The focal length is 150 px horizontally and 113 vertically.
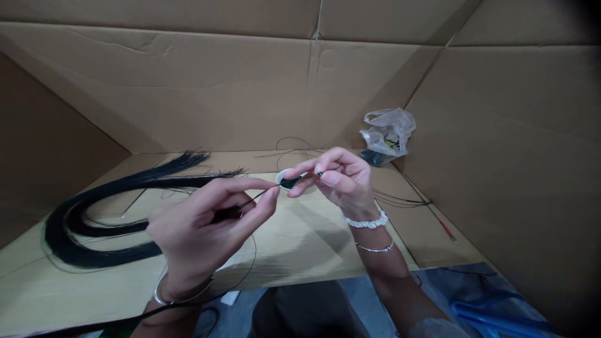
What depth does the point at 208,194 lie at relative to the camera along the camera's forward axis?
97 mm

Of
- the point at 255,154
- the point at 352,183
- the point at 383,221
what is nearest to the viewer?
the point at 352,183

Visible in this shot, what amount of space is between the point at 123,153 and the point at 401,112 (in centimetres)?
108.2

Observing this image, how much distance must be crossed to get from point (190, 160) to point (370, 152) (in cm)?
72.3

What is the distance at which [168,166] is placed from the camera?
21.26 inches

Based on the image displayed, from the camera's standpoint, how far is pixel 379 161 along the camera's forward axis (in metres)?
0.571

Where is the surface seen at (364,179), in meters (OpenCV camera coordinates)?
(0.071, 0.014, 0.160)

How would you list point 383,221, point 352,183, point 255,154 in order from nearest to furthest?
point 352,183
point 383,221
point 255,154

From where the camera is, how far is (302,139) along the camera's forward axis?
0.641 meters

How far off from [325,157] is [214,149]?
603 millimetres

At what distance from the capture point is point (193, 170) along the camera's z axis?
0.531 m

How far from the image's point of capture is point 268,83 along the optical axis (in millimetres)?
451

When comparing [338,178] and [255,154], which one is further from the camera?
[255,154]

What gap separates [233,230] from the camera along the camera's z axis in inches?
4.30

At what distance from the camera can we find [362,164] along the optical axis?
0.158 metres

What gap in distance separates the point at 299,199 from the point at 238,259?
0.237 m

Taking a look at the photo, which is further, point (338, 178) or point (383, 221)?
point (383, 221)

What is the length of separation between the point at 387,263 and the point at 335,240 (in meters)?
0.137

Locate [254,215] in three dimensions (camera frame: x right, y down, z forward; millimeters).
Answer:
(-35, 47, 115)

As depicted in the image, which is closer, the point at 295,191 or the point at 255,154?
the point at 295,191

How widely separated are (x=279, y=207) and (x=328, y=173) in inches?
13.76

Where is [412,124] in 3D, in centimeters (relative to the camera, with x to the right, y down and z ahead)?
(37.5, -20.2, 48.5)

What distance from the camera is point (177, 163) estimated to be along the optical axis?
557 millimetres
